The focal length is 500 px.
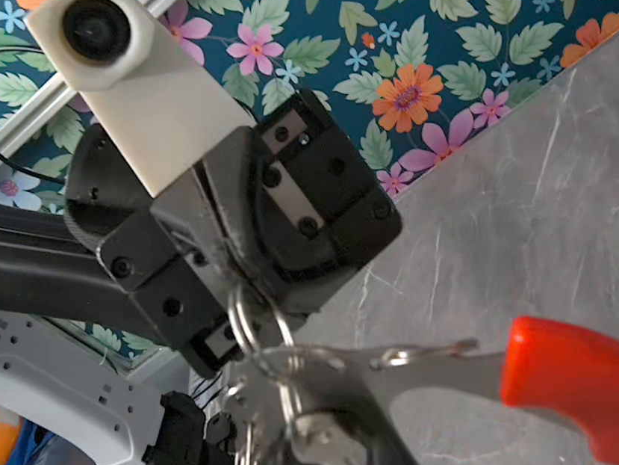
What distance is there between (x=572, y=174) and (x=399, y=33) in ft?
0.91

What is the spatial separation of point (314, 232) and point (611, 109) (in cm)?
51.8

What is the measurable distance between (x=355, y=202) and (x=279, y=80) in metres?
0.51

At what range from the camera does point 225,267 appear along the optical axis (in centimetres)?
12.3

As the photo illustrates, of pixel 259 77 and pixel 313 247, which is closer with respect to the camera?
pixel 313 247

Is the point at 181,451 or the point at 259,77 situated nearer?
the point at 181,451

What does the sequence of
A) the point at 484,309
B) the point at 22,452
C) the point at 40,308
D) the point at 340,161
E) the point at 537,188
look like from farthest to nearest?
the point at 22,452, the point at 537,188, the point at 484,309, the point at 40,308, the point at 340,161

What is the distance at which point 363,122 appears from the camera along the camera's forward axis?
72.3cm

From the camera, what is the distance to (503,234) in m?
0.55

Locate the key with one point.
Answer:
(238, 323)

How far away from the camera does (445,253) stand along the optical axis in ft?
1.95

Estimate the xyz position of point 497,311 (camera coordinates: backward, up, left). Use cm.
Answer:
(-50.9, -7.1, -19.0)

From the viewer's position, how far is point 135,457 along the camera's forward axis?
1.592ft

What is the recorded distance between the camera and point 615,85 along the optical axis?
0.57 meters

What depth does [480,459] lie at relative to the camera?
44.3cm

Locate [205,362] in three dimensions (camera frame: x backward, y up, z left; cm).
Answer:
(-21.2, -4.8, 4.1)

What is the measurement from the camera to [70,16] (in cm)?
16.4

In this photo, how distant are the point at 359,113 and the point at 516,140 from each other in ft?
0.71
